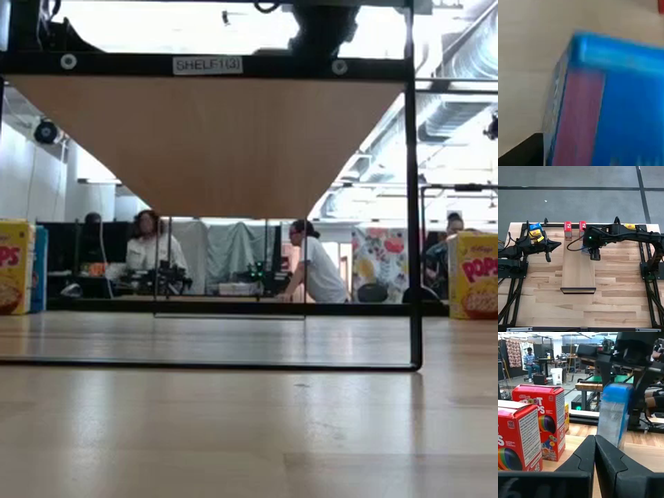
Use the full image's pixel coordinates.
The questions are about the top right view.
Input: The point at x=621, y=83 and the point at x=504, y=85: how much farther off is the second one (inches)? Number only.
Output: 5
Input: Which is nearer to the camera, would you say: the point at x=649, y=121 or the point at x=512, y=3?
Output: point at x=649, y=121
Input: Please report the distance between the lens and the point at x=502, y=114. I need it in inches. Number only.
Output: 7
